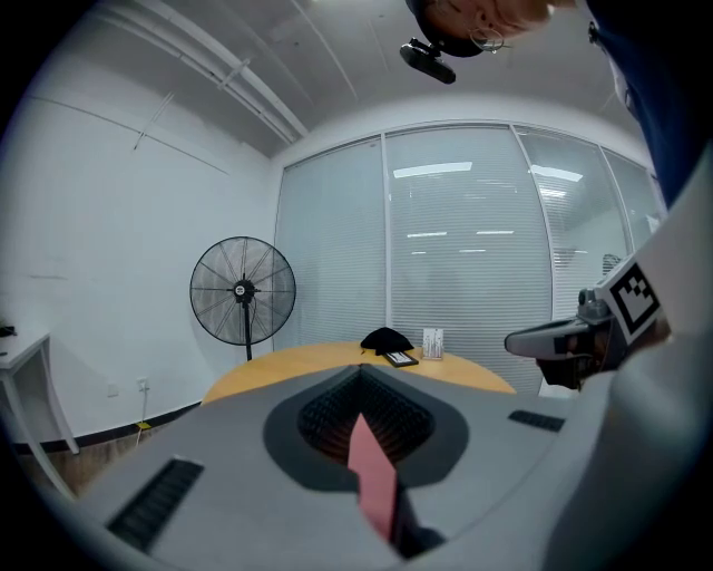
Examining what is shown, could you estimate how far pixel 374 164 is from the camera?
1.123 meters

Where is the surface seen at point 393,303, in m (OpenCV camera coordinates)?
(0.239, 0.103, 1.049)

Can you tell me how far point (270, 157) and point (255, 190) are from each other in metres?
0.535

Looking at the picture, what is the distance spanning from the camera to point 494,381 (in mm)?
430

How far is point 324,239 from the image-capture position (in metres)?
1.250

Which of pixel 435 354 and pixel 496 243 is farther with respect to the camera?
pixel 496 243

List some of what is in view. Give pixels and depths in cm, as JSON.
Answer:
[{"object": "pedestal fan", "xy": [244, 290], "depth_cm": 103.9}]

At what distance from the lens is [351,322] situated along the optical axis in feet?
3.770

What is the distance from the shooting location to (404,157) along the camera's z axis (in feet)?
3.399

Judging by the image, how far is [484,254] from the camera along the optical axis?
2.810ft

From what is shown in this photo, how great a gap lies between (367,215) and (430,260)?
536mm

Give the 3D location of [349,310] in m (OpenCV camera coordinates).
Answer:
(-0.048, 0.159, 1.158)

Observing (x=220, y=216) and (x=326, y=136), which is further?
(x=326, y=136)

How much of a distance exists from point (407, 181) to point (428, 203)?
0.231m

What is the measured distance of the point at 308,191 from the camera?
1332mm

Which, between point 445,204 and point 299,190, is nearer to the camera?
point 445,204

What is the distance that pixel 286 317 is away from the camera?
114.4cm
